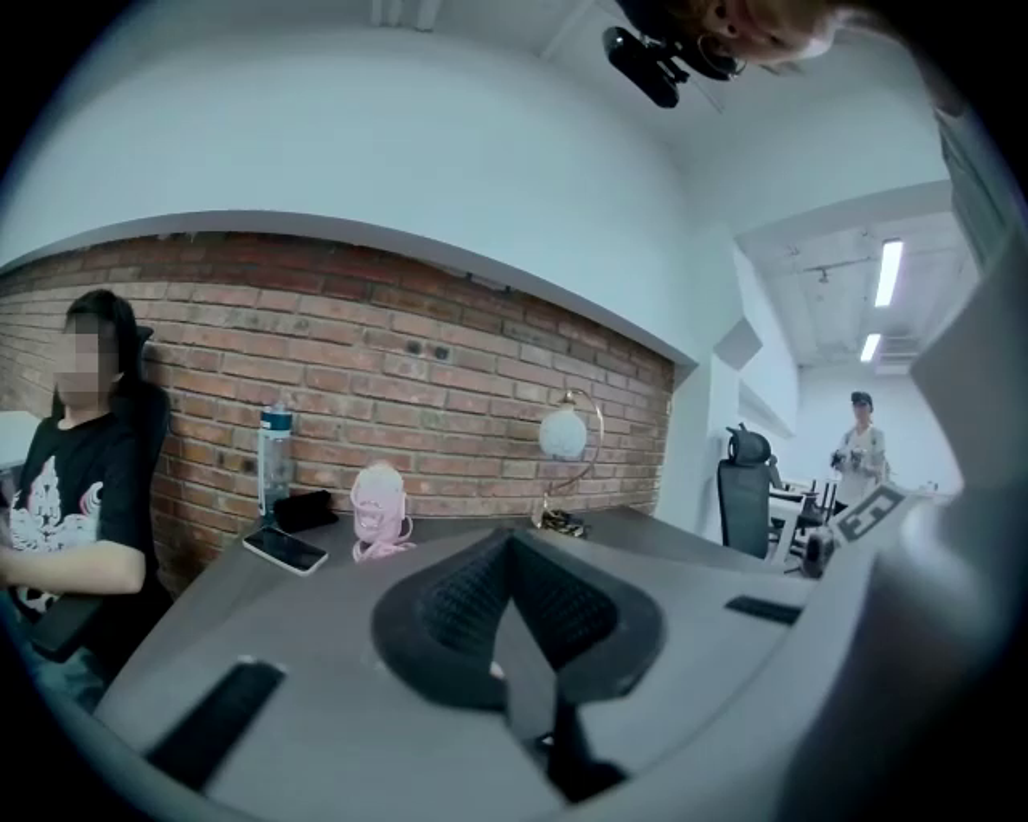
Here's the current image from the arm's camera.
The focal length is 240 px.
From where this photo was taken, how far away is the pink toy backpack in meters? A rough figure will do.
0.41 m
